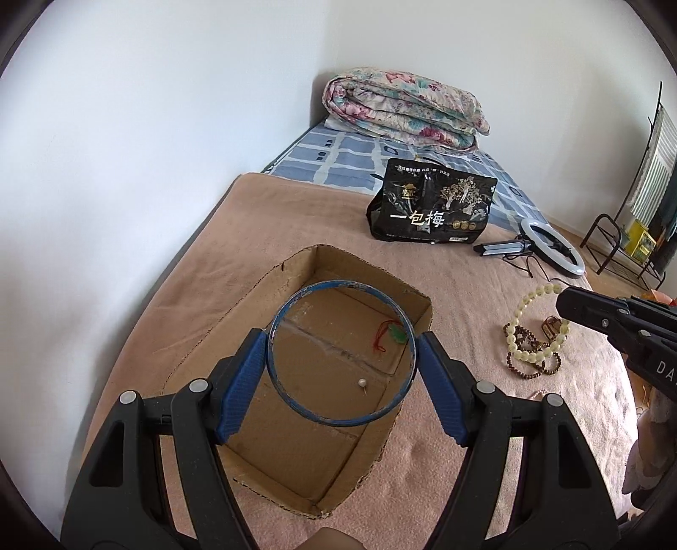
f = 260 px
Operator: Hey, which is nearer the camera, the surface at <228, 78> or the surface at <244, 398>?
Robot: the surface at <244, 398>
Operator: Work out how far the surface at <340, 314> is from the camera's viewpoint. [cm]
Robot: about 31.9 cm
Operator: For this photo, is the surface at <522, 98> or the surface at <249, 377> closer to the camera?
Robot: the surface at <249, 377>
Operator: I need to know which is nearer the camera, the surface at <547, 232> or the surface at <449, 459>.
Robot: the surface at <449, 459>
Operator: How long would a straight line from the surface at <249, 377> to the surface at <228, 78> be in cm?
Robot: about 49.5 cm
